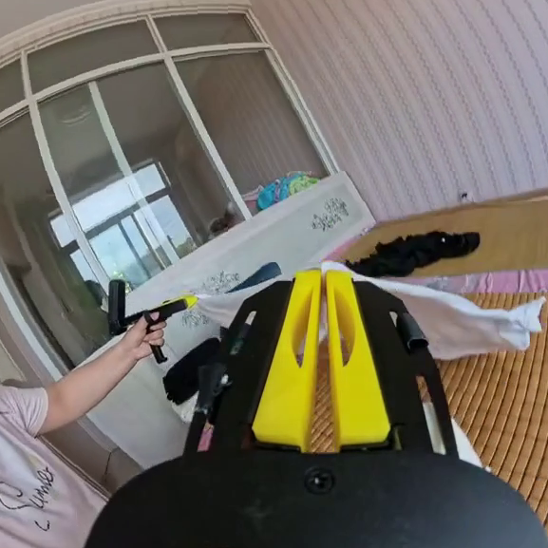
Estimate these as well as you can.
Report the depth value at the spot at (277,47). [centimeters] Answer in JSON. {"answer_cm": 176.3}
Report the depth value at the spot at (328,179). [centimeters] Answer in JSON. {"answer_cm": 193.0}
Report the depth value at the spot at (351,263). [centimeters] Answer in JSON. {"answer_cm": 148.1}
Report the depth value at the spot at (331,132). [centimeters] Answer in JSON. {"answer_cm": 191.5}
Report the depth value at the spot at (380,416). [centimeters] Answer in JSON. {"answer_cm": 5.8}
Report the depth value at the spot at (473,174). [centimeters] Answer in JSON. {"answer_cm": 127.2}
